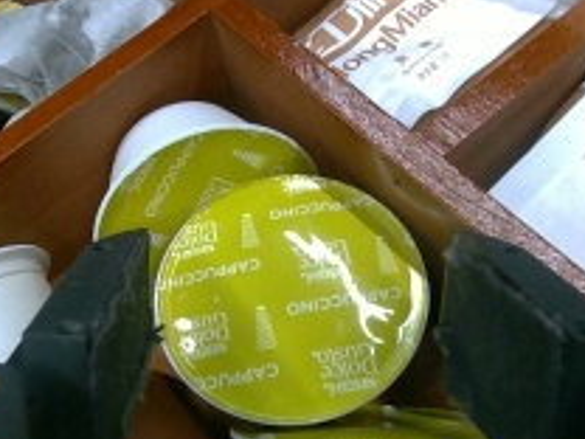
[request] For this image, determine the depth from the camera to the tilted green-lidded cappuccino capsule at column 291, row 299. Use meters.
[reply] 0.111 m.
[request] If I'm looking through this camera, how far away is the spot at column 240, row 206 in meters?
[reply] 0.119 m.
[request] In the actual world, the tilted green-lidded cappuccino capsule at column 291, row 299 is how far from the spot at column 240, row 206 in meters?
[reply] 0.021 m.
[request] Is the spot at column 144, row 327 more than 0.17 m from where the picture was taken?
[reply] No.
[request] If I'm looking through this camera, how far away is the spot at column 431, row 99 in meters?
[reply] 0.138 m.
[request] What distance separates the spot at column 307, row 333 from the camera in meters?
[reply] 0.108 m.
